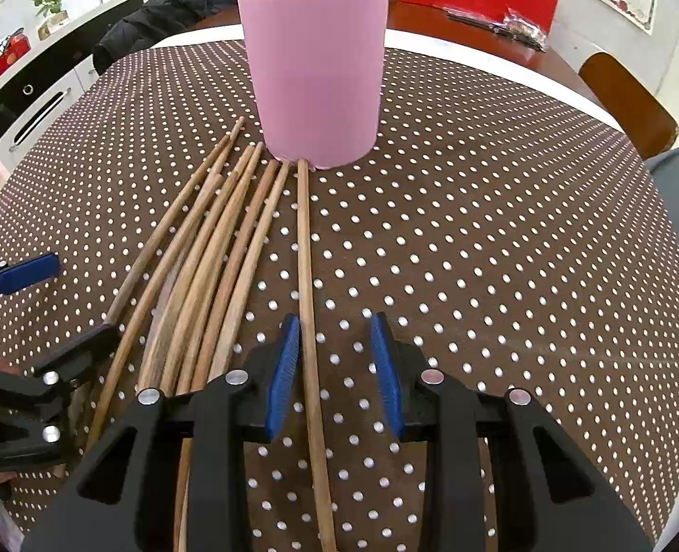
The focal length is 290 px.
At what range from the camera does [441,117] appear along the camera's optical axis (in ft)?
0.655

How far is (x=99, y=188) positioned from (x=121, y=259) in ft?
0.298

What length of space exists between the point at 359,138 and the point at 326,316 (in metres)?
0.107

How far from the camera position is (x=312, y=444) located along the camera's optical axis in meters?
0.104

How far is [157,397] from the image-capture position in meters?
0.064

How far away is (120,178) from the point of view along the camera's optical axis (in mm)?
172

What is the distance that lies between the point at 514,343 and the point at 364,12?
6.74 inches

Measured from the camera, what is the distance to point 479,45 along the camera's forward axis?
32.4 centimetres

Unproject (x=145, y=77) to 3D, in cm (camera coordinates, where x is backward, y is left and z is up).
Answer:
(-25.6, 25.5, 25.1)

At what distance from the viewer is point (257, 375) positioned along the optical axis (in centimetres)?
8.2

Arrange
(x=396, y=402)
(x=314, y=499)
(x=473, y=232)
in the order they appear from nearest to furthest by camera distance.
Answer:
(x=396, y=402), (x=314, y=499), (x=473, y=232)

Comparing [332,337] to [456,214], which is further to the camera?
[456,214]

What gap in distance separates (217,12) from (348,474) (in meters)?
0.867

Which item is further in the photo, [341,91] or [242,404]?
[341,91]

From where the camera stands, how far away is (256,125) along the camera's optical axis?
0.194 meters

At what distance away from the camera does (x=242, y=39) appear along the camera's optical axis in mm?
289

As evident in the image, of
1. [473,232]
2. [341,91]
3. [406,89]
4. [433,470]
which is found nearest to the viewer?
[433,470]

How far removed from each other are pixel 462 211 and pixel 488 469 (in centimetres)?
14.0

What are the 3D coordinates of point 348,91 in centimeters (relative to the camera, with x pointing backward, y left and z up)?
(-13.0, -0.5, 9.4)

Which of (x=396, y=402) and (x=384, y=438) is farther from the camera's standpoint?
(x=384, y=438)

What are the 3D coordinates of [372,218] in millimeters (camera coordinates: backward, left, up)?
(-155, -18, 31)

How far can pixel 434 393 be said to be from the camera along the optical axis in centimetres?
7.0

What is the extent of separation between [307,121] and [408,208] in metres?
0.074
